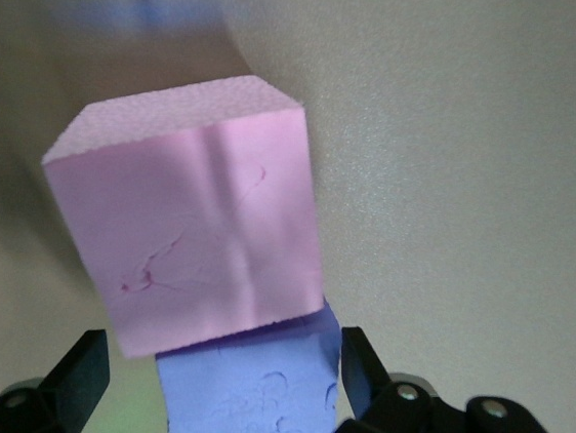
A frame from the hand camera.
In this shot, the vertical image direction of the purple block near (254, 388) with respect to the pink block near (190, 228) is down.
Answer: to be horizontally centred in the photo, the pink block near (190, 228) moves right.
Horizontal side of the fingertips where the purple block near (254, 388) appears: right
